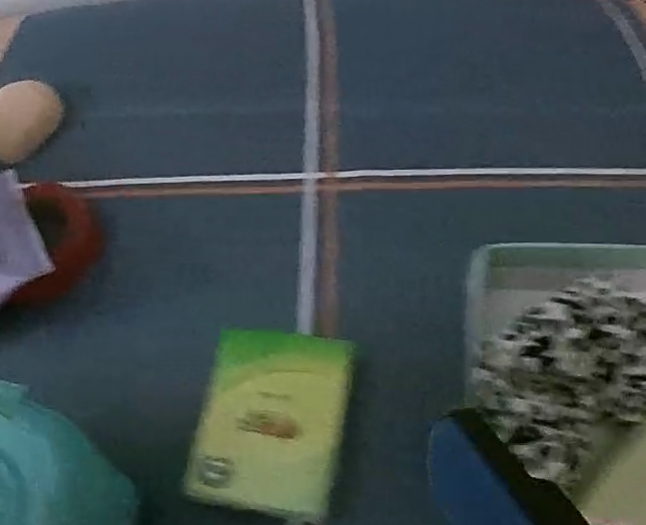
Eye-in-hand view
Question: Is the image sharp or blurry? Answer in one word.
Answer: Blurry

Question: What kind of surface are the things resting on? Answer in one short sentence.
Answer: They are on a dark blue-grey cloth with white and orange-brown stripes.

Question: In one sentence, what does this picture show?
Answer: A yellow-green packet lies on a dark striped cloth, with a pale green-rimmed tray holding a black-and-white mottled item to the right, and a red ring-shaped object and a teal item to the left.

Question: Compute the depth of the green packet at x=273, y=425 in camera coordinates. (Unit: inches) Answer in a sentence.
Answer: The green packet at x=273, y=425 sits about 7.8 in away.

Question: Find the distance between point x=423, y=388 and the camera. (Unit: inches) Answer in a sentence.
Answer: Its depth is about 9.0 in.

